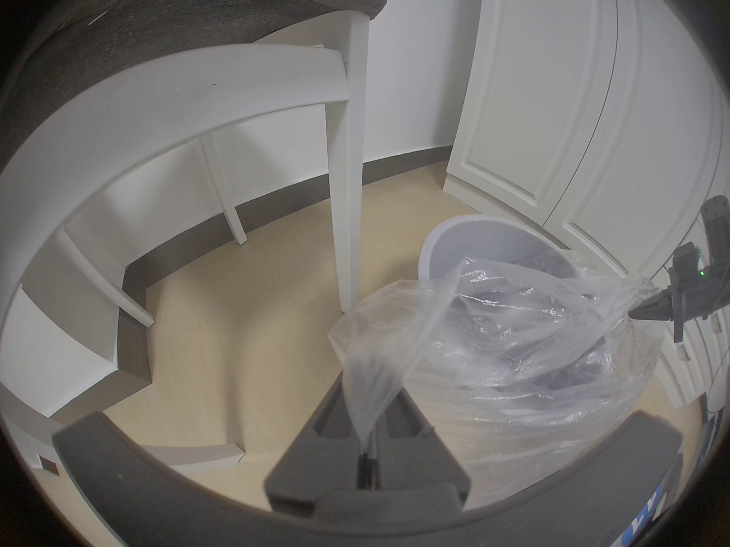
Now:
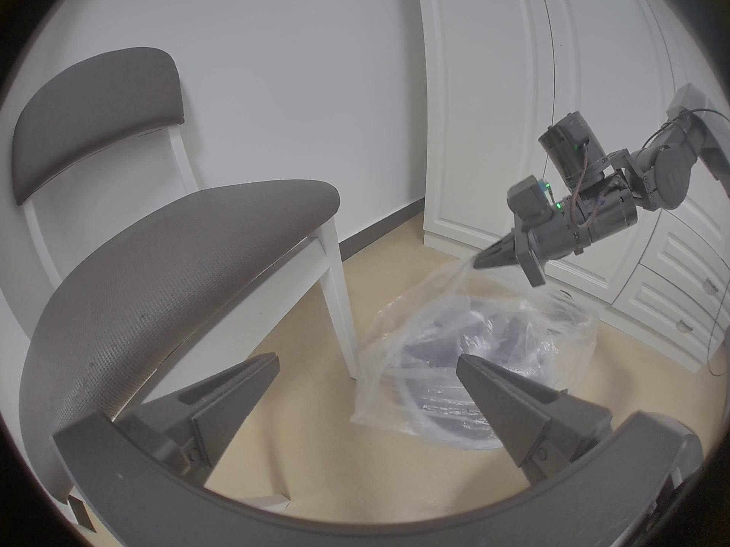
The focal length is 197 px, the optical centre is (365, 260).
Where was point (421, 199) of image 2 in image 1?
[447, 146]
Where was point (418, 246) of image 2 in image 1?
[436, 191]
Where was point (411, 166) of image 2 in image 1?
[443, 107]
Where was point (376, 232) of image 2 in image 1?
[393, 167]
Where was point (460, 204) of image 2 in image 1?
[495, 150]
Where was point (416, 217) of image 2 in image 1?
[438, 163]
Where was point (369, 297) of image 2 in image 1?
[375, 229]
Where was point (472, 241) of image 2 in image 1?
[498, 193]
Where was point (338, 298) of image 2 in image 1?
[348, 164]
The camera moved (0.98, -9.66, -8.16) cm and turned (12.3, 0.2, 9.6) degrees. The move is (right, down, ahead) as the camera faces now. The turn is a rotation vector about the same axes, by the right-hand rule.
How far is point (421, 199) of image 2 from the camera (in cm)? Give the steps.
In image 1: (447, 146)
Lens distortion: too large to triangulate
Depth ~ 114.0 cm
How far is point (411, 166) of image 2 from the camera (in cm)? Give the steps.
In image 1: (443, 107)
Lens distortion: too large to triangulate
Depth ~ 95.5 cm
